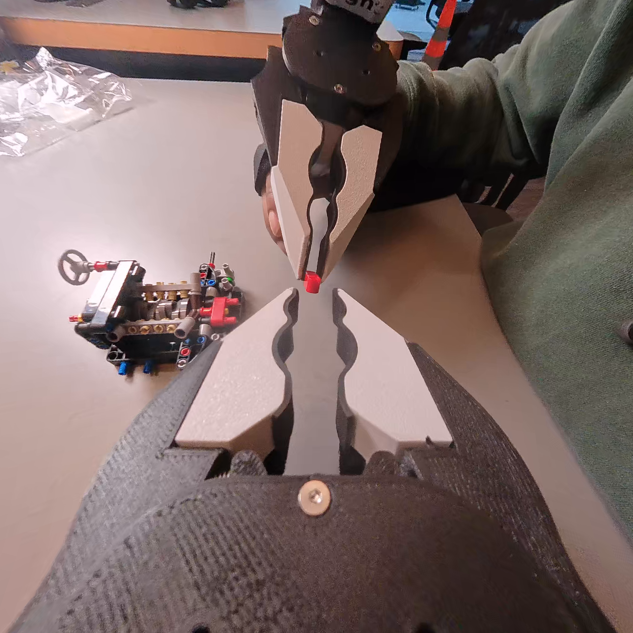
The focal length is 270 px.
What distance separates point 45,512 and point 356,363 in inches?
7.35

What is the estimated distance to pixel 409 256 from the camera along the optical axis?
0.854 feet

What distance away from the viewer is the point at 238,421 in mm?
68

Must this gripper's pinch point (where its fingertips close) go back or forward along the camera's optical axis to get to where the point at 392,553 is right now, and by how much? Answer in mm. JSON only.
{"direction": "back", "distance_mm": 109}

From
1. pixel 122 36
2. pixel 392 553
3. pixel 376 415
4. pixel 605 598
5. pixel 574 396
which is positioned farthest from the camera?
pixel 122 36

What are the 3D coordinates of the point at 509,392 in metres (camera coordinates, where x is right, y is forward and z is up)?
(0.138, 0.190, -0.054)

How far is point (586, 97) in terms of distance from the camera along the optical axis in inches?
7.94

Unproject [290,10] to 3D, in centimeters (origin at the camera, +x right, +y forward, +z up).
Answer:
(-5.5, 56.1, 64.6)

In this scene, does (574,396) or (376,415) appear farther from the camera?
(574,396)

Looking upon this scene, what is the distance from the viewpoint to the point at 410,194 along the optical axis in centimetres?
30.1

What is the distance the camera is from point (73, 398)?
0.172 meters

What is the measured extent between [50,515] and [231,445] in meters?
0.160

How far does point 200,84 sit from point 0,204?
37.6 cm

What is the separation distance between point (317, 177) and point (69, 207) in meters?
0.267

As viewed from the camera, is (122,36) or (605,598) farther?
(122,36)

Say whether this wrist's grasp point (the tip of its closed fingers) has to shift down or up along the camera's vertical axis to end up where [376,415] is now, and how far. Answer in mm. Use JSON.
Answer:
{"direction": "down", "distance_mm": 41}

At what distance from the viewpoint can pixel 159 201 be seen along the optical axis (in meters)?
0.288

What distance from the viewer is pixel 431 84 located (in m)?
0.249

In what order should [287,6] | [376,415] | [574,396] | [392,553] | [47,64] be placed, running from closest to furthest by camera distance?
[392,553], [376,415], [574,396], [47,64], [287,6]

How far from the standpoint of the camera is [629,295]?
14.9cm

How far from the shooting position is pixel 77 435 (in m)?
0.161

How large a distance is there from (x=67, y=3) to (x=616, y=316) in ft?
3.030

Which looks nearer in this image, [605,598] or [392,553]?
[392,553]

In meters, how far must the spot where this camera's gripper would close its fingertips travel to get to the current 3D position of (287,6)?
0.801

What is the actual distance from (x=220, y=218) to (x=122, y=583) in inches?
11.27

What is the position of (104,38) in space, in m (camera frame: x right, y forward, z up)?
(-0.349, 0.437, 0.458)

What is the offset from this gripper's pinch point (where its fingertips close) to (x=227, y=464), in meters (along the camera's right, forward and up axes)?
(-0.021, -0.090, -0.049)
